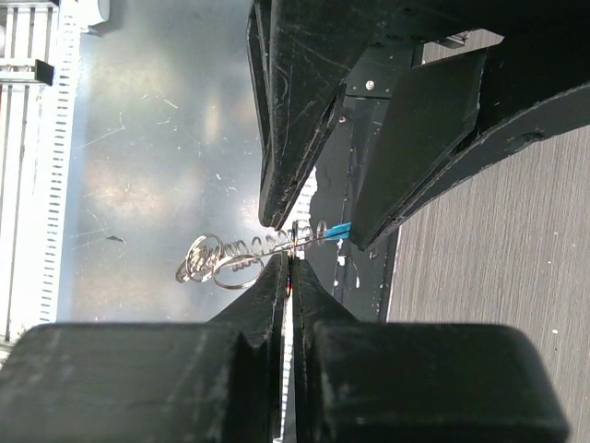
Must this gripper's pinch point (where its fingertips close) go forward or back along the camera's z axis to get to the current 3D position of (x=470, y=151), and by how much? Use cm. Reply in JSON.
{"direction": "back", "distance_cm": 4.5}

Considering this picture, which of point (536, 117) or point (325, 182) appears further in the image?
point (325, 182)

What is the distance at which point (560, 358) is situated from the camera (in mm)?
413

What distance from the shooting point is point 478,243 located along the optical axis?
42.6 centimetres

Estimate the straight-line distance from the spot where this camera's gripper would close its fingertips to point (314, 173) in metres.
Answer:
0.318

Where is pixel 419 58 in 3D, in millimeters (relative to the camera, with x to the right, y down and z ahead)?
(148, -195, 431)

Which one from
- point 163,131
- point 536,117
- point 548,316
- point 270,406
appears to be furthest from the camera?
point 163,131

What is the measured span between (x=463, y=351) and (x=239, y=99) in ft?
1.580

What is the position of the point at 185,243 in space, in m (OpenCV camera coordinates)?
(-0.151, 0.030, 0.493)

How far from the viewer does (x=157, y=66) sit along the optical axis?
493 millimetres

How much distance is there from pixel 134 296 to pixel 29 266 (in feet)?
0.600

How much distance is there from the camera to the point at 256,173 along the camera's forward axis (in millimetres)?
472

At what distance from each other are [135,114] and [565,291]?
0.589 meters

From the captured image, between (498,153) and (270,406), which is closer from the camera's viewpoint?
(270,406)

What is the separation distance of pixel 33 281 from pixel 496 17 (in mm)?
653

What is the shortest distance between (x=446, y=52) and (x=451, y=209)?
0.617ft

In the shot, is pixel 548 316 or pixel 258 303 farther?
pixel 548 316

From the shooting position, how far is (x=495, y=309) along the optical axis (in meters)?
0.424

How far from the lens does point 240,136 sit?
0.475 metres

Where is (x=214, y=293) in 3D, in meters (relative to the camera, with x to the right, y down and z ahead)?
(-0.111, 0.098, 0.488)

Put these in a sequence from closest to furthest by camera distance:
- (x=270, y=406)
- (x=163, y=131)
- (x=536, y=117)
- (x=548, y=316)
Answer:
(x=270, y=406) < (x=536, y=117) < (x=548, y=316) < (x=163, y=131)

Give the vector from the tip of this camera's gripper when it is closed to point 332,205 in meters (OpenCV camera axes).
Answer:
(0.048, -0.038, 0.304)

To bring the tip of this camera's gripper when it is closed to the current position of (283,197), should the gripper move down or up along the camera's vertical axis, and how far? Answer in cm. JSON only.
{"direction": "up", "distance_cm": 2.6}

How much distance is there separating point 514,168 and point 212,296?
40.9 cm

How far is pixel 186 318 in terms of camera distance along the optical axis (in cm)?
49.6

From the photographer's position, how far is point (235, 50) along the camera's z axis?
18.60 inches

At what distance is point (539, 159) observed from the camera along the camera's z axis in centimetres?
41.1
